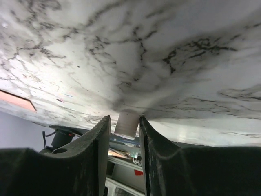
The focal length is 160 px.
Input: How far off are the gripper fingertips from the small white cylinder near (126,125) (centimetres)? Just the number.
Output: 1.0
